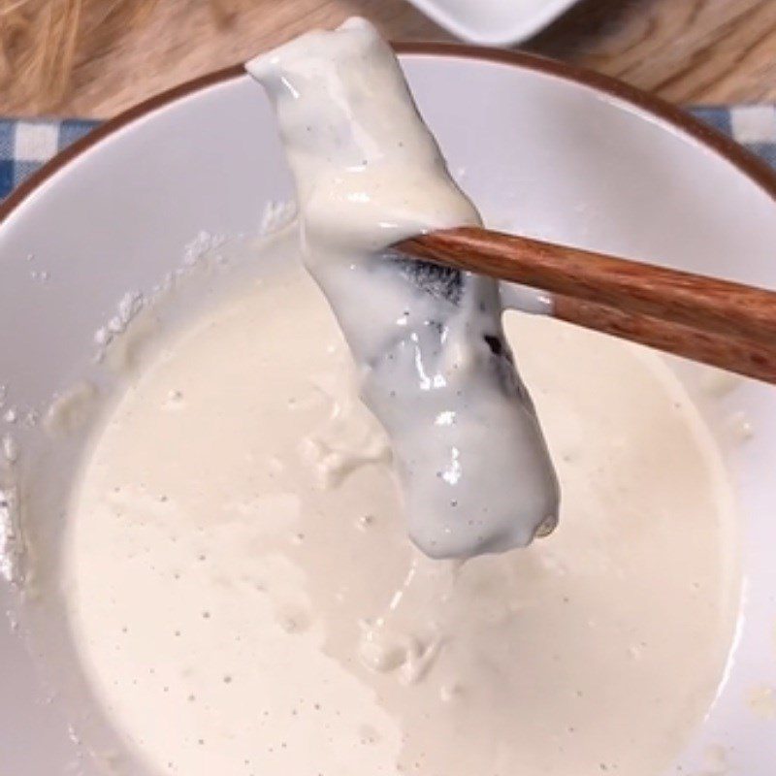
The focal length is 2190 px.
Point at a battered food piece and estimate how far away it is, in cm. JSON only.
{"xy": [405, 298], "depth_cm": 30.1}
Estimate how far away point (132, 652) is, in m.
0.357
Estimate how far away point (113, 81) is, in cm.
39.4
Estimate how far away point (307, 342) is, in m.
0.383
